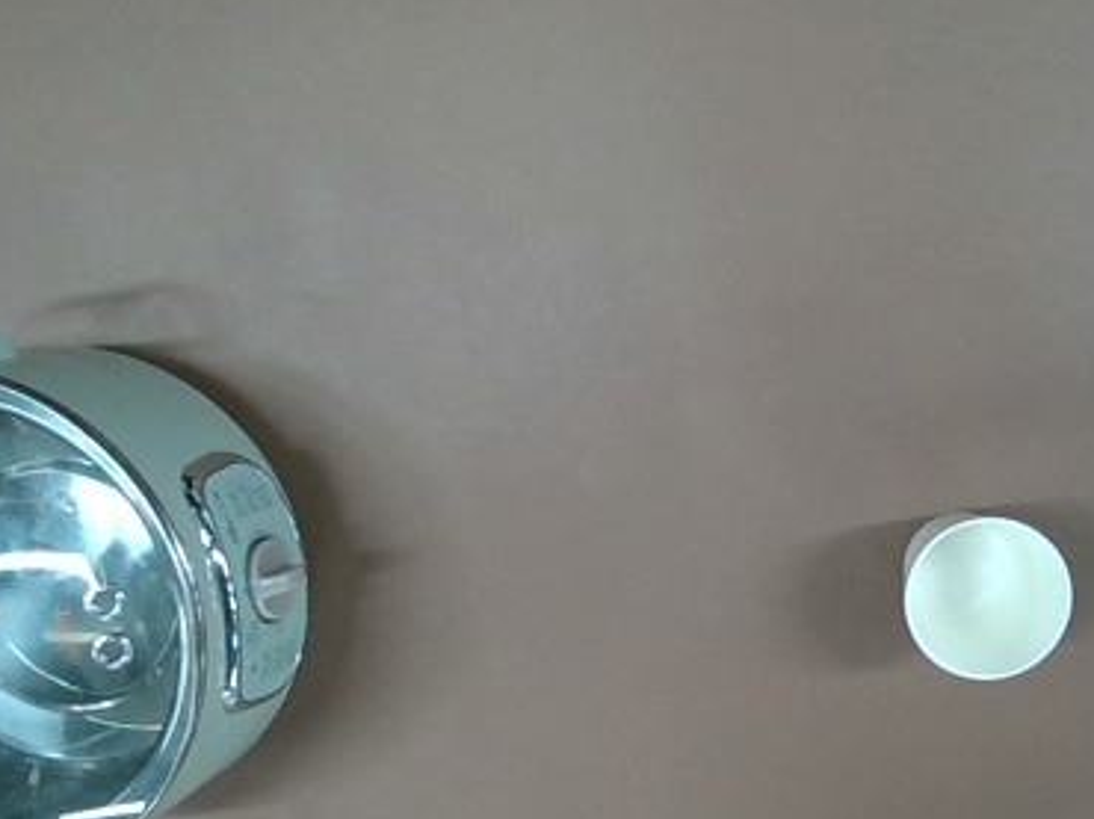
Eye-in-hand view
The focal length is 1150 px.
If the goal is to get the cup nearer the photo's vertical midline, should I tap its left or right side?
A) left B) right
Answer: B
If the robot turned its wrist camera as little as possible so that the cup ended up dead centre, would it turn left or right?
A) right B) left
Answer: A
